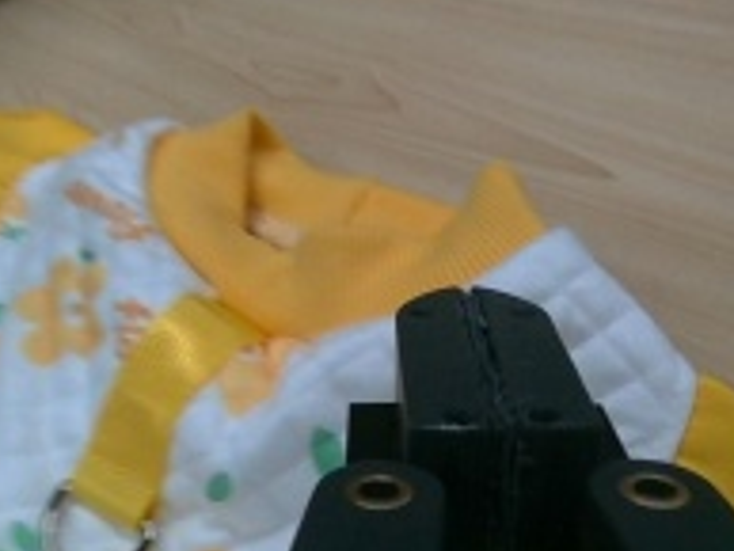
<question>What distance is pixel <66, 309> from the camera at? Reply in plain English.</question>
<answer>The z-distance from the camera to pixel <66, 309> is 7.3 inches.</answer>
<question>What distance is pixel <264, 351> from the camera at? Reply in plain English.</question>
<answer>The z-distance from the camera to pixel <264, 351> is 6.6 inches.</answer>
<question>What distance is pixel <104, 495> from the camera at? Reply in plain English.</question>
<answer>The z-distance from the camera to pixel <104, 495> is 6.3 inches.</answer>
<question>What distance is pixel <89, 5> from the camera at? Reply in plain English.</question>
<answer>The z-distance from the camera to pixel <89, 5> is 13.3 inches.</answer>
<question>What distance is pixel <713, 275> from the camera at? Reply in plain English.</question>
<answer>The z-distance from the camera to pixel <713, 275> is 7.7 inches.</answer>
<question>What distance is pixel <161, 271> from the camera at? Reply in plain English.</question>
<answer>The z-distance from the camera to pixel <161, 271> is 7.2 inches.</answer>
